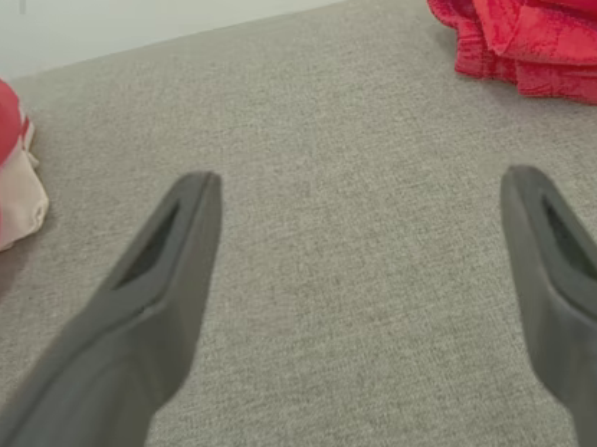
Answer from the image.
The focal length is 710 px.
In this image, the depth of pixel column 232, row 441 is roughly 0.21 m.
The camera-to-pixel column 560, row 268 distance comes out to 0.09 m.
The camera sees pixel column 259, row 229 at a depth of 0.27 m.
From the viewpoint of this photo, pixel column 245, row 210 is 0.28 m away.
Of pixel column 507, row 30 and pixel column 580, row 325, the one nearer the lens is pixel column 580, row 325.
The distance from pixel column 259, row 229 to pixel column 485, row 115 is 0.11 m.
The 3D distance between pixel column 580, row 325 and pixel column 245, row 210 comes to 0.20 m.
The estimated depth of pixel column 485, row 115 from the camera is 0.30 m.
